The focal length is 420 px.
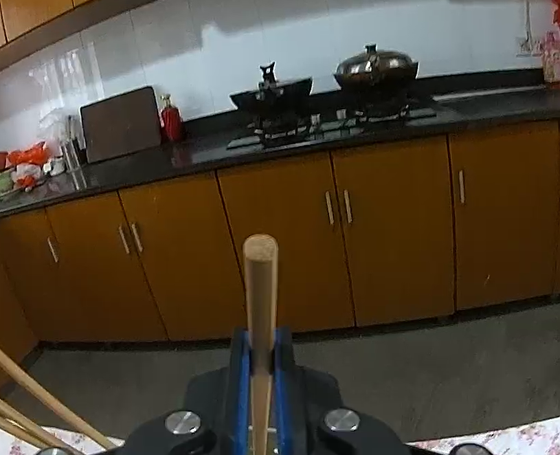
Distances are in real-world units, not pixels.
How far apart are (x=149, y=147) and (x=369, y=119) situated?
1.044 m

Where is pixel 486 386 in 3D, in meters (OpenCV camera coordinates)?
(0.663, 0.499, 1.160)

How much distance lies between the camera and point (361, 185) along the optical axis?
1.323m

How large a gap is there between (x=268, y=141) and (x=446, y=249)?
0.710 m

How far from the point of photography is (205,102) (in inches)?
72.74

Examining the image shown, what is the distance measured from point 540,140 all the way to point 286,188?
0.867 m

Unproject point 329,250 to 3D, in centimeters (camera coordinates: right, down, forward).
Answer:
(16.7, 7.7, 142.2)

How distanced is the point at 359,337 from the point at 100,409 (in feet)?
3.382

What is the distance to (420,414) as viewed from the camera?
3.725 feet

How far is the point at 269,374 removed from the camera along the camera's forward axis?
0.116 m

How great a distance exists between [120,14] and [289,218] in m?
1.302

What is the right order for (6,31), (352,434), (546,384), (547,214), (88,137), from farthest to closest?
(88,137) > (6,31) > (547,214) > (546,384) > (352,434)

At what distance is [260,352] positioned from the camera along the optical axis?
0.112 meters

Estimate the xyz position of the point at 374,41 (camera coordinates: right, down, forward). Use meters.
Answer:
(0.410, -0.793, 1.653)

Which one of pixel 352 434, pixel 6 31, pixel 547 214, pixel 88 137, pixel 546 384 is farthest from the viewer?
pixel 88 137

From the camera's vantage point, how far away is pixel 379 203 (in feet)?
4.386

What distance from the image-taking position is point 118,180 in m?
1.454

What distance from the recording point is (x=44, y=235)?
5.120 feet

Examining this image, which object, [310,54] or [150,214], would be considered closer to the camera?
[150,214]

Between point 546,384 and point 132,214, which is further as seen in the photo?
point 132,214

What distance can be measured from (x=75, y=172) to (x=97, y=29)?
28.49 inches

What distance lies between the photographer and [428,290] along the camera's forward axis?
143.9 cm

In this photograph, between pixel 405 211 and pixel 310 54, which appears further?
pixel 310 54
